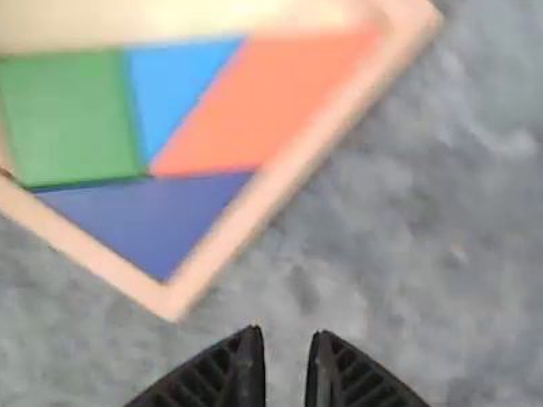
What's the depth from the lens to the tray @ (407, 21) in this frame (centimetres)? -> About 17.1 centimetres.
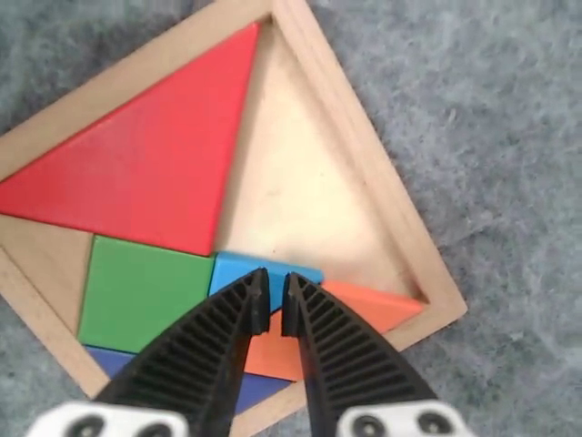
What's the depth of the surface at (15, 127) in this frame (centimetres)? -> About 12.2 centimetres.
